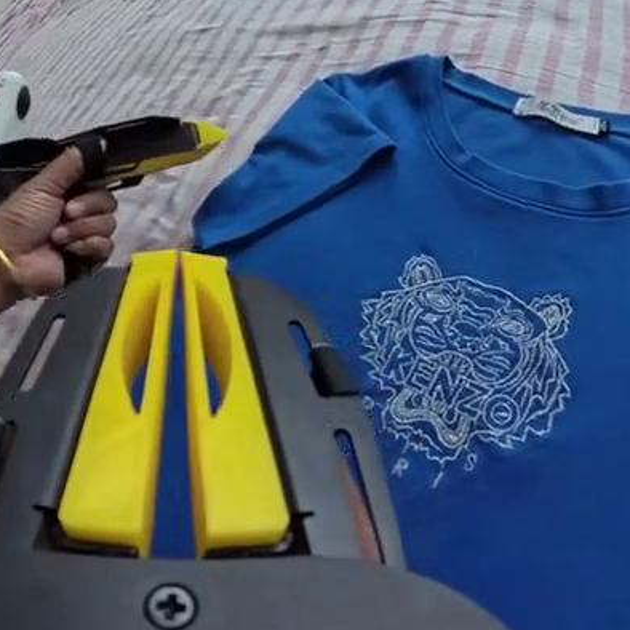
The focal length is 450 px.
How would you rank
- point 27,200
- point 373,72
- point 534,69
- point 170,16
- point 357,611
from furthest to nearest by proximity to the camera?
point 170,16 → point 373,72 → point 534,69 → point 27,200 → point 357,611

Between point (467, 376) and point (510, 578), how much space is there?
0.454 feet

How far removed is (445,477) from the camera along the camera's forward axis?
0.970ft

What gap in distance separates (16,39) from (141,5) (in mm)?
592

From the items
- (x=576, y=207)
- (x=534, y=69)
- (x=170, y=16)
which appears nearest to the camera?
(x=576, y=207)

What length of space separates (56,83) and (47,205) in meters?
0.727

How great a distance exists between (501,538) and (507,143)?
31.1 centimetres

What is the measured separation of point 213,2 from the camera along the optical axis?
2.195 ft

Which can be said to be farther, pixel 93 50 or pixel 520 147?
pixel 93 50

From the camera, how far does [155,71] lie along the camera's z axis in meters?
0.637

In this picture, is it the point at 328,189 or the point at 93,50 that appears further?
the point at 93,50

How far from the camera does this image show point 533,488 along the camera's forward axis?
27.6 centimetres

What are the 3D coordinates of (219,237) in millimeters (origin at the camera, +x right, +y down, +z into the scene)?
(-90, -74, 419)

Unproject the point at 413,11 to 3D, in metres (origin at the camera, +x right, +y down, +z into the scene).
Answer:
(0.148, -0.368, 0.491)

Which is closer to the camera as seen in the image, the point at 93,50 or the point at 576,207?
the point at 576,207

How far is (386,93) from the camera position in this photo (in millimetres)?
442

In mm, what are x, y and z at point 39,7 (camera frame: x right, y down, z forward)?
(-835, -1005, 1027)

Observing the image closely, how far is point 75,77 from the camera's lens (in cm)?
73.3

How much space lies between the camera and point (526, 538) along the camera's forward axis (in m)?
0.265

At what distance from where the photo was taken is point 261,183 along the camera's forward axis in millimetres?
435

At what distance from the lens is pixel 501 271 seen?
341 millimetres

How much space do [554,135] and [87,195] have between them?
1.316ft

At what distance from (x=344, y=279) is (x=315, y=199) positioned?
89 millimetres
